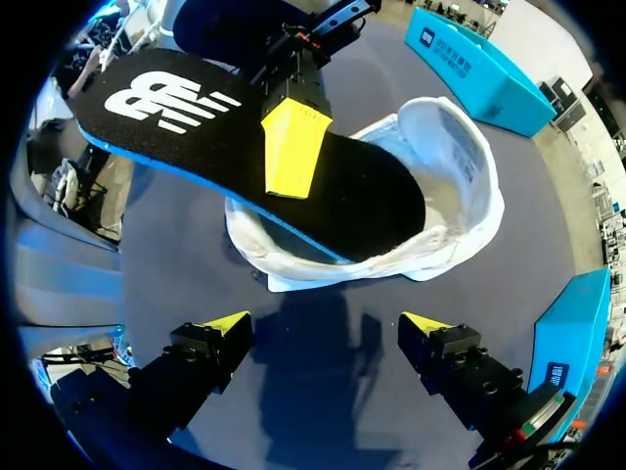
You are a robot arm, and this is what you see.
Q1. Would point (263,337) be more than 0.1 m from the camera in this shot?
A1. Yep

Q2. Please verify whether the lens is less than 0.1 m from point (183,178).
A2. Nope

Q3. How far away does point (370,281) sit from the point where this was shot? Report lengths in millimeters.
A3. 205

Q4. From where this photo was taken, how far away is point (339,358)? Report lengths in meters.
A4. 0.185

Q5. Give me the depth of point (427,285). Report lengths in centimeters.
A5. 20.6

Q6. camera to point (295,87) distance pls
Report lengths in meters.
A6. 0.067

